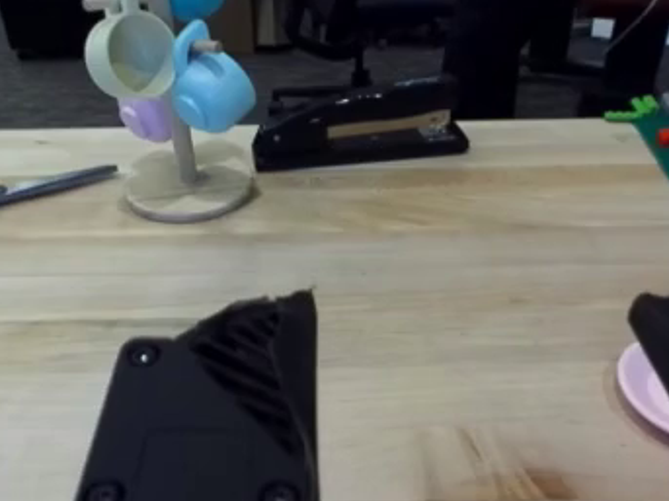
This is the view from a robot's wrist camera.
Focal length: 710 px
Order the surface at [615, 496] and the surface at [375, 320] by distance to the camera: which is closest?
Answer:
the surface at [615, 496]
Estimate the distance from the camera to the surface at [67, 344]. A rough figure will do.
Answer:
~42 centimeters
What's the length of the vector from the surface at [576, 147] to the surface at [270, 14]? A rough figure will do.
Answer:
~244 centimeters
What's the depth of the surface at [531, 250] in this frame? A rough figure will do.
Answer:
~50 centimeters
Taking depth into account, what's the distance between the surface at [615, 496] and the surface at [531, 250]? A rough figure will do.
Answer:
~20 centimeters
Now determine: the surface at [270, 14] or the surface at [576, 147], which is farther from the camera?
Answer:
the surface at [270, 14]
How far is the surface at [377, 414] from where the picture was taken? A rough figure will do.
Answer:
~38 centimeters
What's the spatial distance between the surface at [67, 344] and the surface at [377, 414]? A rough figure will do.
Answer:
~19 centimeters
